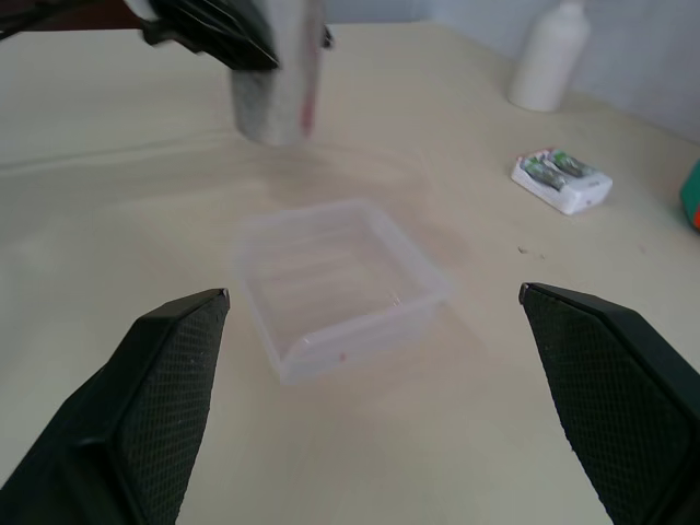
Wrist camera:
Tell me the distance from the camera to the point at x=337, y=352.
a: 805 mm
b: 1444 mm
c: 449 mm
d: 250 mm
d: 250 mm
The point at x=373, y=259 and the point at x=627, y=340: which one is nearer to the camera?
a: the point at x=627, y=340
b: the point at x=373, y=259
a: the point at x=627, y=340
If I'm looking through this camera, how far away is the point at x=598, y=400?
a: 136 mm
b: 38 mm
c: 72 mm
c: 72 mm
